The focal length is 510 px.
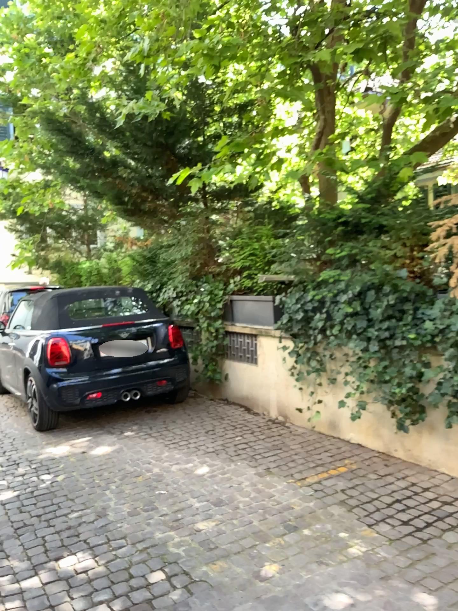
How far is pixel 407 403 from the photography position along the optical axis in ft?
12.1

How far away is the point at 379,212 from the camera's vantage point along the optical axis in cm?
406

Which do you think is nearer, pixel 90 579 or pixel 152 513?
pixel 90 579

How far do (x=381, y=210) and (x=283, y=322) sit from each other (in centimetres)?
130

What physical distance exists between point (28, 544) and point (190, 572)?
3.30ft

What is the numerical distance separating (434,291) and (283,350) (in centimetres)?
151

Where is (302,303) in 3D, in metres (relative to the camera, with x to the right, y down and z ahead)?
(0.64, -0.01, 4.52)

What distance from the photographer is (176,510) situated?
10.4ft

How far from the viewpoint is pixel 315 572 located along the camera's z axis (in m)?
2.45

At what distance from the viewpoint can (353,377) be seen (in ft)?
13.7

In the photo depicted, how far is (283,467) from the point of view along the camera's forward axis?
3789mm

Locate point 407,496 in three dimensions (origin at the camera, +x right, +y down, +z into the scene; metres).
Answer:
(1.12, 1.21, 3.23)

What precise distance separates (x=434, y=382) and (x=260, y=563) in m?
1.74

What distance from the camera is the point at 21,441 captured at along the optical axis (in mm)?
4723

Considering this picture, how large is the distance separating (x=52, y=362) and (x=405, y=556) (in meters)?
3.59

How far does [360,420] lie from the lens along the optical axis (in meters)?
4.25

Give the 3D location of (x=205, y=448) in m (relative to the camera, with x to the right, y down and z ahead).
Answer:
(-0.21, 1.22, 4.31)

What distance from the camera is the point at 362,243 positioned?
4.17 metres

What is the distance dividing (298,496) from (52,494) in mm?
1679
